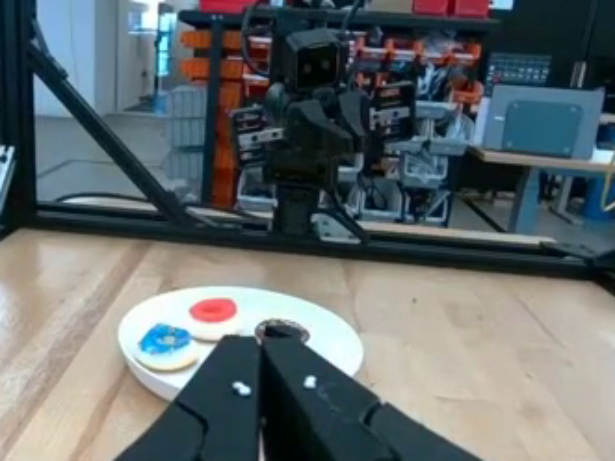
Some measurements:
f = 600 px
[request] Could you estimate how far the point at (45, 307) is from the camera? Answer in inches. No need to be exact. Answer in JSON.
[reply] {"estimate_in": 21}
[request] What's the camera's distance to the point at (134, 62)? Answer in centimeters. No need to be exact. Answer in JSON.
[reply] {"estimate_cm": 447}
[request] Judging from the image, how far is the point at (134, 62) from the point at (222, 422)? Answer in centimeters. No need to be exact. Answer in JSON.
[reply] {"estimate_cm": 477}
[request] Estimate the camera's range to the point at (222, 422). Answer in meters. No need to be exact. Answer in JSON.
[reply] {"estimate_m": 0.07}
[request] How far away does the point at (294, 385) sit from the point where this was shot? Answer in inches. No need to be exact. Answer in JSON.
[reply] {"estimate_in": 3}
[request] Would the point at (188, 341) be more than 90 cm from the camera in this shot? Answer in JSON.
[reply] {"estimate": false}
